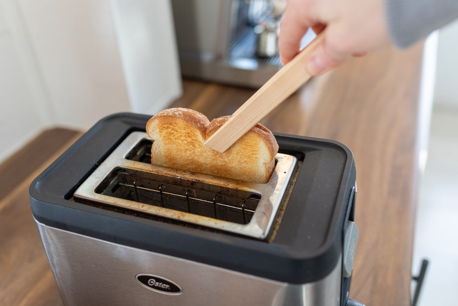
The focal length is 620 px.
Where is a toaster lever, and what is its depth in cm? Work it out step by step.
Location: (349, 247)
Edges: (346, 276), (351, 221)
Apparent span = √((351 − 346)² + (276 − 221)²) = 55 px
True span ≈ 4.5 cm
Depth = focal length × true span ÷ apparent span = 620 × 4.5 ÷ 55 = 50.7 cm
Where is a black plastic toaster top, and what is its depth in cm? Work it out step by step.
Location: (219, 248)
Edges: (31, 191), (350, 216)
Apparent span = √((350 − 31)² + (216 − 191)²) = 320 px
True span ≈ 25.1 cm
Depth = focal length × true span ÷ apparent span = 620 × 25.1 ÷ 320 = 48.6 cm
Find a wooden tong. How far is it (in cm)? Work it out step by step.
Location: (264, 100)
Edges: (212, 148), (323, 36)
Apparent span = √((323 − 212)² + (148 − 36)²) = 158 px
True span ≈ 11.8 cm
Depth = focal length × true span ÷ apparent span = 620 × 11.8 ÷ 158 = 46.3 cm
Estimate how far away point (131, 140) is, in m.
0.59
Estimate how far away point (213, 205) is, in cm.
53.1
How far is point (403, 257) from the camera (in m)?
0.71
